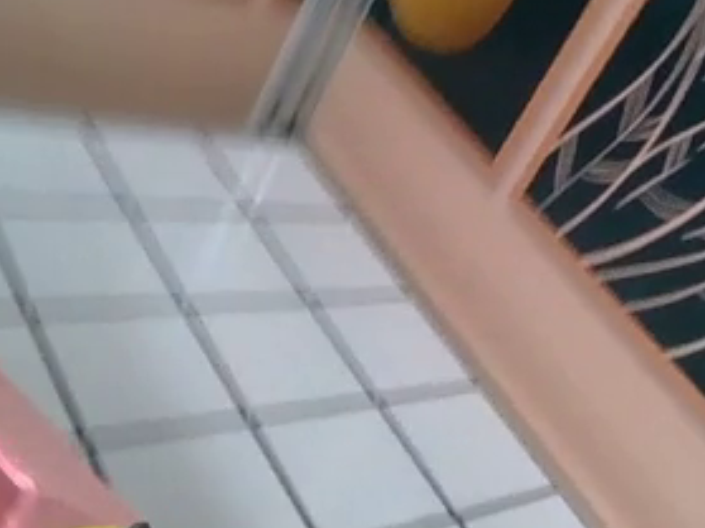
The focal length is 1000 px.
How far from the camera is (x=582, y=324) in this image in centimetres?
71.8

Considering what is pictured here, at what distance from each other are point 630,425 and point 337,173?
1.204 feet

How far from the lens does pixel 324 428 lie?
0.64 meters

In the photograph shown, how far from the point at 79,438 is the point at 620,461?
1.176 feet

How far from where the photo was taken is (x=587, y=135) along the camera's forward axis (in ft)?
2.35

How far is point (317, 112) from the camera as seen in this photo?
967 mm

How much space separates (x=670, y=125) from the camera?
2.166ft

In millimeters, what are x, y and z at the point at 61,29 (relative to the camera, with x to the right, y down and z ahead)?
(-223, -184, 811)

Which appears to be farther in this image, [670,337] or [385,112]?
[385,112]

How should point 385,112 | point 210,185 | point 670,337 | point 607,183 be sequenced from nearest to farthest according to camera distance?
point 670,337 → point 607,183 → point 210,185 → point 385,112

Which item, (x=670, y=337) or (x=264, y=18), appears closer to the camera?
(x=670, y=337)

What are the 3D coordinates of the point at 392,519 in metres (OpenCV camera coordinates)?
(0.025, 0.151, 0.603)

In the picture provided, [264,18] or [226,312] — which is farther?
[264,18]

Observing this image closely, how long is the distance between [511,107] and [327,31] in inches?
8.94

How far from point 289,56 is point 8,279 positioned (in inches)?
15.60

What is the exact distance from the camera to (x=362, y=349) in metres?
0.72

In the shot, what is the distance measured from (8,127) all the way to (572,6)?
0.42 metres

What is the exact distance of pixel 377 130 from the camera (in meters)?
0.90

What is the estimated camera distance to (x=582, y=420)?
2.349 feet

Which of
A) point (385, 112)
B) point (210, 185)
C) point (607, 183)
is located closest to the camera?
point (607, 183)

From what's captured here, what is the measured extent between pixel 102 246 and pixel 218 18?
0.28 m

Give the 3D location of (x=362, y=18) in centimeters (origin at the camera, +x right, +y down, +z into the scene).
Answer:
(1.0, -22.5, 91.4)

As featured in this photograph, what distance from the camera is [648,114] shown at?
675 mm
